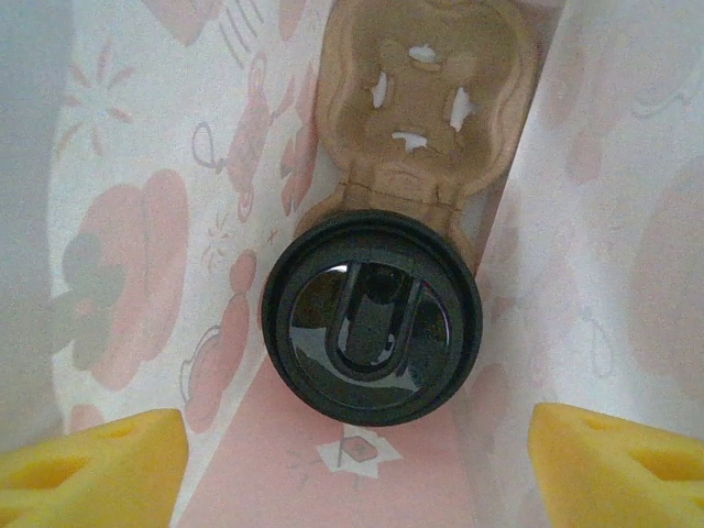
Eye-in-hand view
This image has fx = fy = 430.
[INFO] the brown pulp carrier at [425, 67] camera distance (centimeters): 25
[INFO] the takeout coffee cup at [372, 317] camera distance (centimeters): 16
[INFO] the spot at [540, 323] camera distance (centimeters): 15
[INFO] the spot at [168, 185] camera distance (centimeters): 10
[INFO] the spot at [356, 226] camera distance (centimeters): 17
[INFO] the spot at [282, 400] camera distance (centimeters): 21
